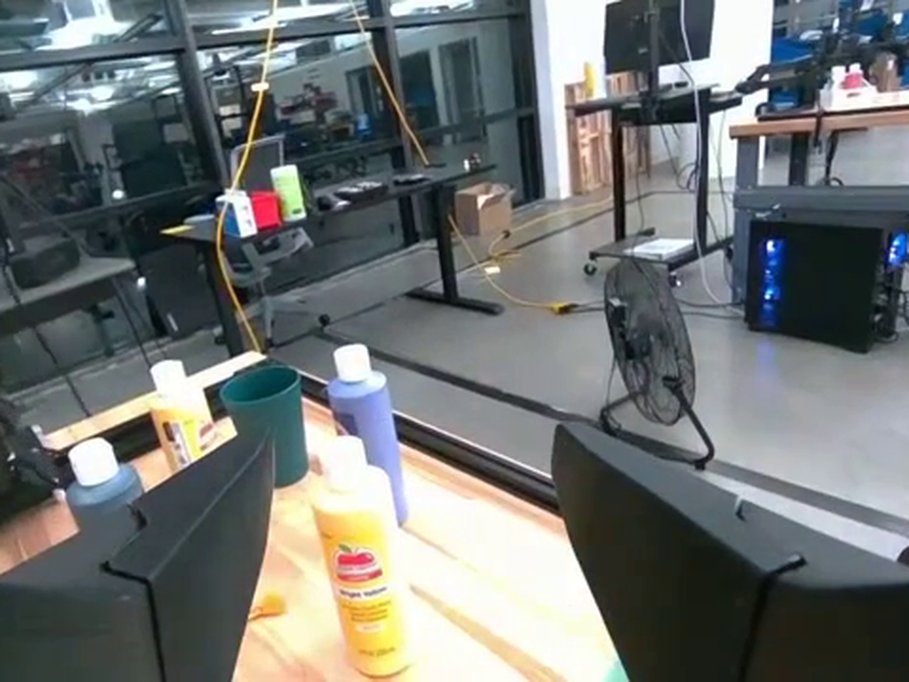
**Question:** Which side of the bottle at column 351, row 495 would I tap, right or left as seen in the image, to move it closer to the white cap at column 91, row 455?
1: right
2: left
**Answer:** 1: right

**Question:** In pixel coordinates, is x of the white cap at column 91, row 455 minus x of the bottle at column 351, row 495 positive or negative?
1: negative
2: positive
**Answer:** 1: negative

